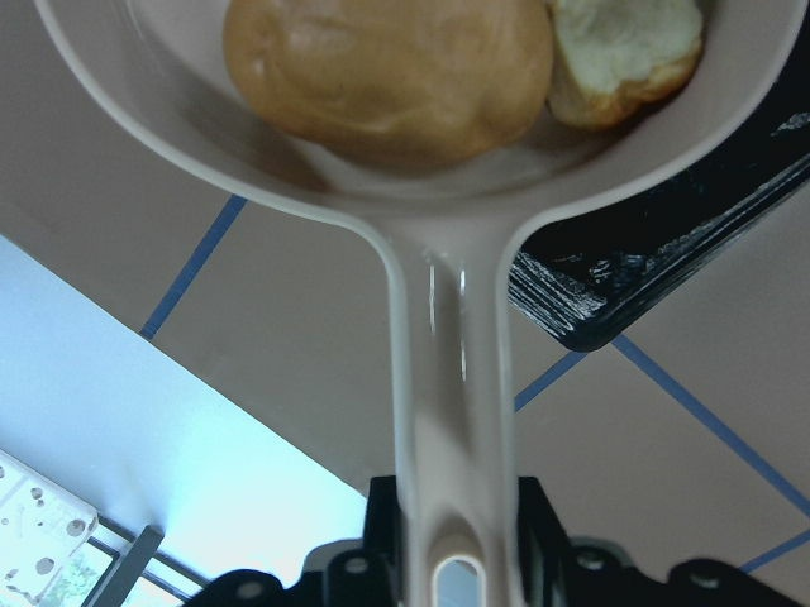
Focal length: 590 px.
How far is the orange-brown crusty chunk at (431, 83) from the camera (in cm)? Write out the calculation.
Real span ≈ 9.7 cm
Endpoints: (236, 83), (548, 83)
Span in pixels = 548 - 236 = 312 px
Depth = focal length · real span / span in pixels = 590 · 9.7 / 312 = 18.3 cm
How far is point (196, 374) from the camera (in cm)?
44.9
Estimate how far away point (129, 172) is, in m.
0.378
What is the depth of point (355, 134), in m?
0.178
